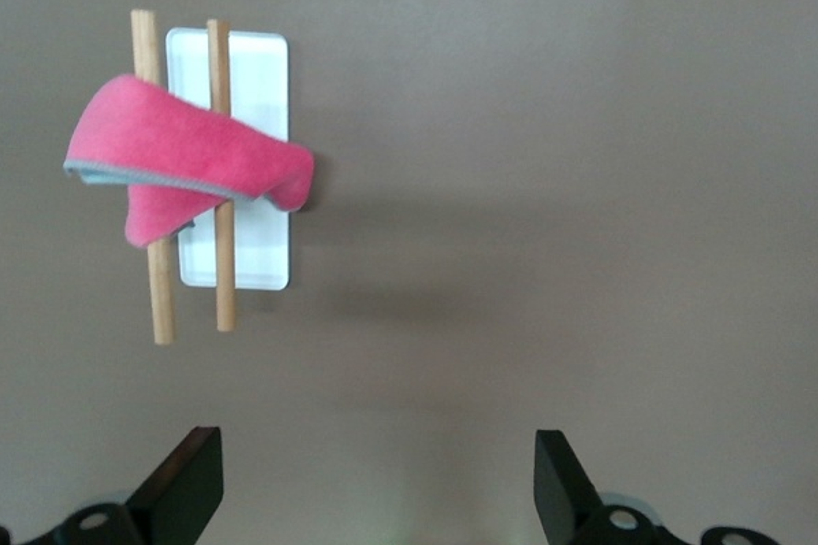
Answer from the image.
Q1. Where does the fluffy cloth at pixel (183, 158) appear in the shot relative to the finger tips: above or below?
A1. above

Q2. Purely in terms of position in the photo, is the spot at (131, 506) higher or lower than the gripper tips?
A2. lower

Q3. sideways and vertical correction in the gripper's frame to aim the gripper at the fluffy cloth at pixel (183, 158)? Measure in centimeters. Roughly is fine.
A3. 15 centimeters to the left / 10 centimeters up

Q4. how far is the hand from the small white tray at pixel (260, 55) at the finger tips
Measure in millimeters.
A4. 406 millimeters

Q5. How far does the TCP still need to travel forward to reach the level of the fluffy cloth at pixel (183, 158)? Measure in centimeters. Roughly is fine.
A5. 21 centimeters

